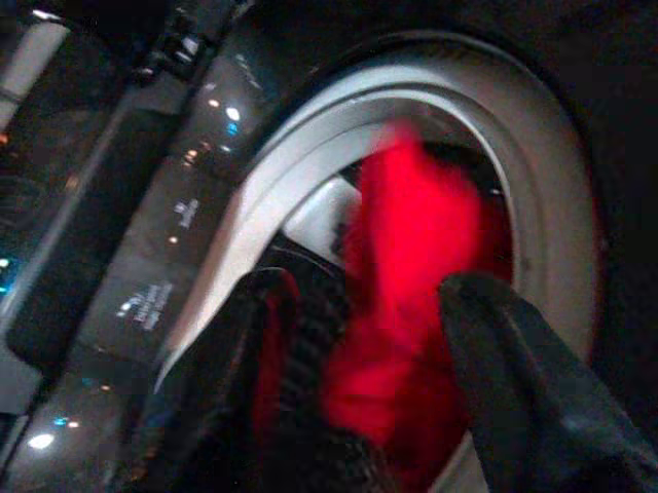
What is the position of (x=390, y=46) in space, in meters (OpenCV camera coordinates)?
(0.049, -0.171, 0.356)

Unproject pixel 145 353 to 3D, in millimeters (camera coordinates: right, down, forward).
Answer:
(-173, 100, 385)

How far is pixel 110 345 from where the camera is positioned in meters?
0.358

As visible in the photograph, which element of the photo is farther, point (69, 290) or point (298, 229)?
point (298, 229)

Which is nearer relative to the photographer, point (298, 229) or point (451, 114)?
point (451, 114)

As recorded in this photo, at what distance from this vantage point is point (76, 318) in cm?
31.7

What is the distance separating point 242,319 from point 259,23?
0.380 meters

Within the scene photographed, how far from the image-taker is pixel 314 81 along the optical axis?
1.352ft

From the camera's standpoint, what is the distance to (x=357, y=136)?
453 millimetres

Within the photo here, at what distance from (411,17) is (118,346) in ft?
1.208

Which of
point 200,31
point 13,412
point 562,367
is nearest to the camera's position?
point 562,367

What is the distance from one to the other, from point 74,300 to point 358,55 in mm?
314

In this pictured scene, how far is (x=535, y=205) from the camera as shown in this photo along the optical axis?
0.802 feet

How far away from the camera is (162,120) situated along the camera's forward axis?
36.4cm

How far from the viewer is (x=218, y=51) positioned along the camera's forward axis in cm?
38.0

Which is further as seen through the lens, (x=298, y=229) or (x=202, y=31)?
(x=298, y=229)

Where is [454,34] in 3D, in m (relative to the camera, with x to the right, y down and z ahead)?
(0.089, -0.154, 0.302)

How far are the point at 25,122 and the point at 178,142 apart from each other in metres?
0.128

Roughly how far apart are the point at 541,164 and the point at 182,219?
320mm

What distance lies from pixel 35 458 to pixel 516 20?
1.417ft

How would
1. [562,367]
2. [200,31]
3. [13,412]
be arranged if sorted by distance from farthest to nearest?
1. [200,31]
2. [13,412]
3. [562,367]

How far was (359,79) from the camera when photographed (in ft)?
1.294

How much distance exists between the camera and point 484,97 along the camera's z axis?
298mm
